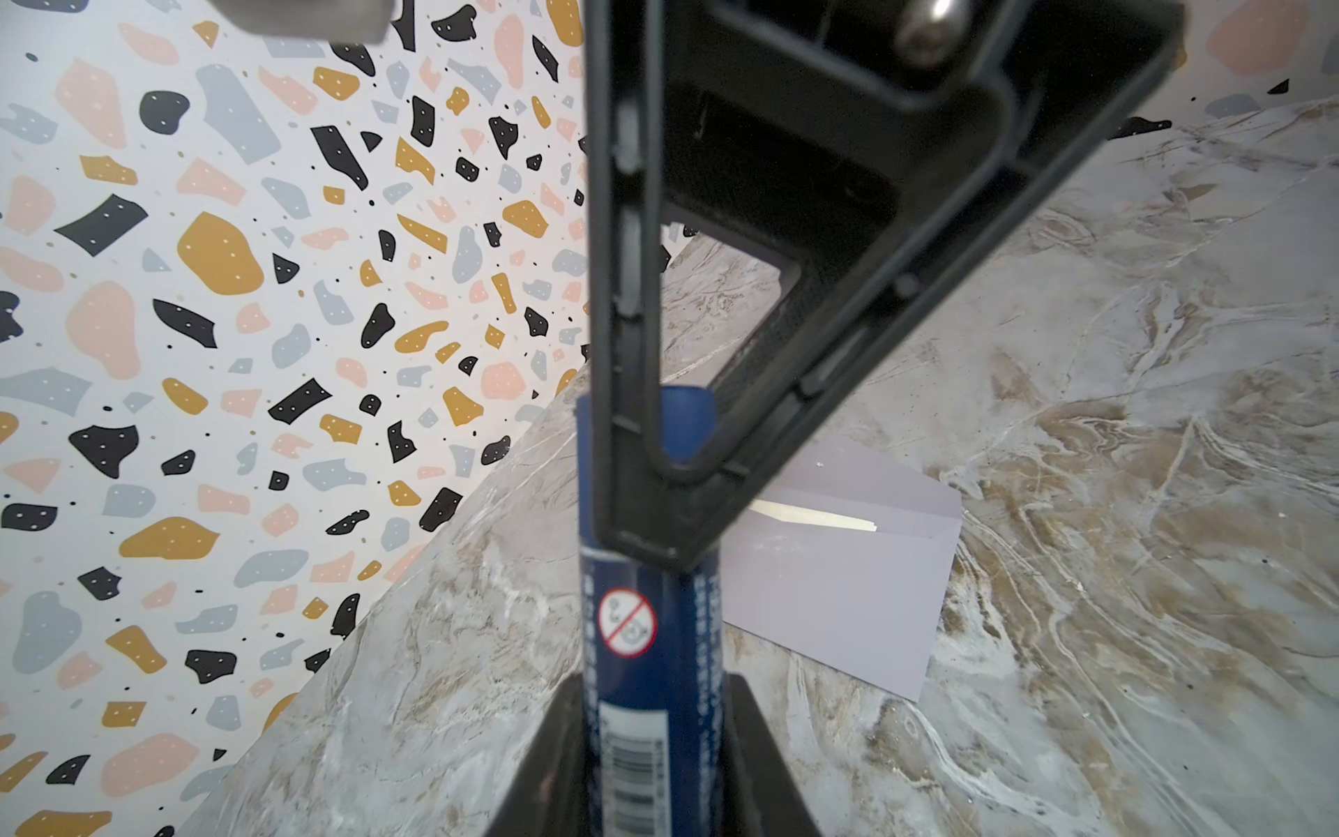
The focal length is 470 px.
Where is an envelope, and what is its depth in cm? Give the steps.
Position in the image: (839, 547)
Endpoints: (804, 655), (889, 456)
Apparent size = sqrt((889 - 804)^2 + (655 - 456)^2) = 216 px
Physical size ≈ 14.8 cm
Distance from the camera = focal length * physical size / apparent size = 470 * 14.8 / 216 = 32.2 cm
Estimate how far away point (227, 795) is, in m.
0.46
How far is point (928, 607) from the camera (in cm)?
27.4
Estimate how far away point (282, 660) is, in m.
0.52
